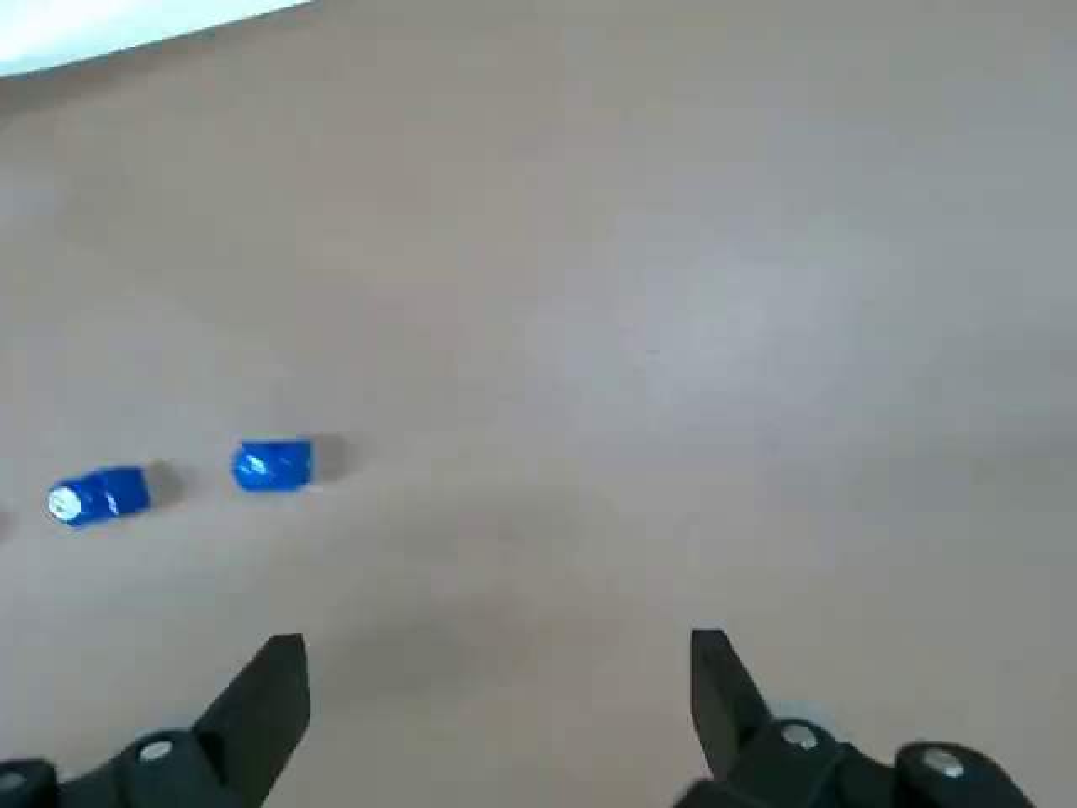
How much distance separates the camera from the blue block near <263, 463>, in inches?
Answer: approximately 15.5 inches
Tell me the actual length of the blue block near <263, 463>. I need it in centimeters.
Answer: approximately 4.5 centimeters
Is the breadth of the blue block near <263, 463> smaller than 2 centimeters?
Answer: no
